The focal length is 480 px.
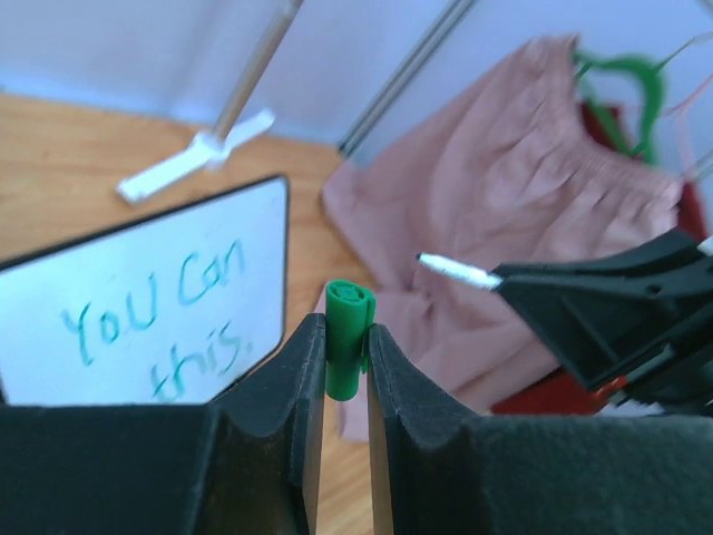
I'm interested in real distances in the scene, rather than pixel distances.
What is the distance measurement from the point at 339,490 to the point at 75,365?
1.073 feet

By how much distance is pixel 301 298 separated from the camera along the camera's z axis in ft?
2.217

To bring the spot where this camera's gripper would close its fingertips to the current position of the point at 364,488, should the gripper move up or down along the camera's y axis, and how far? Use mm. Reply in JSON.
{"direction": "down", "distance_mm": 235}

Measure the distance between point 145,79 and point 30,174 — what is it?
23.0 cm

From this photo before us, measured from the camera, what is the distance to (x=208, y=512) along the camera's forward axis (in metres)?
0.035

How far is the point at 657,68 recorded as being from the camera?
49.3 cm

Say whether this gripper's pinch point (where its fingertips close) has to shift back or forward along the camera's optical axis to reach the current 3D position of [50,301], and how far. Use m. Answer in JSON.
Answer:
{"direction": "forward", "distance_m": 0.142}

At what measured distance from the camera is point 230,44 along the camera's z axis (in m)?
0.702

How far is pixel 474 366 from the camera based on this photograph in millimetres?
542

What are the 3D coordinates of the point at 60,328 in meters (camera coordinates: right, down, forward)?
(-0.190, 0.039, 0.302)

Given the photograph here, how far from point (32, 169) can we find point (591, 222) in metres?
0.613

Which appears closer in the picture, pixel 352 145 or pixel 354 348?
pixel 354 348

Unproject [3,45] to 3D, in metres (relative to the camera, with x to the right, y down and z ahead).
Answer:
(-0.411, -0.259, 0.550)

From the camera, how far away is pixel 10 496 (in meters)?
0.029

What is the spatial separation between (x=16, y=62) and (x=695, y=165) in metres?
0.825

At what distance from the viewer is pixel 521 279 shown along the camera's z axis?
26.5 cm

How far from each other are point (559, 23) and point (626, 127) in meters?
0.316

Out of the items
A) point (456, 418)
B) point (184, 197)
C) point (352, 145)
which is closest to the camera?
point (456, 418)

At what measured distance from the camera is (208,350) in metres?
0.447

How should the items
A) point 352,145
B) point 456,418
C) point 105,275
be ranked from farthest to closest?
1. point 352,145
2. point 105,275
3. point 456,418

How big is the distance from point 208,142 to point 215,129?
0.073 feet

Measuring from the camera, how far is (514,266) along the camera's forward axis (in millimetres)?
277

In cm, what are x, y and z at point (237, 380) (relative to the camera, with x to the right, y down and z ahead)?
(-12.7, 12.1, 51.0)

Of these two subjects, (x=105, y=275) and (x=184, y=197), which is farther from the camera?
(x=184, y=197)

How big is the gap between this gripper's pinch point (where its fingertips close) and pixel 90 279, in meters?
0.238

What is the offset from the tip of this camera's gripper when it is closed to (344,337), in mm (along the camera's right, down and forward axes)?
(0, 0, -12)

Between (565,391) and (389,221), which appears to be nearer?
(565,391)
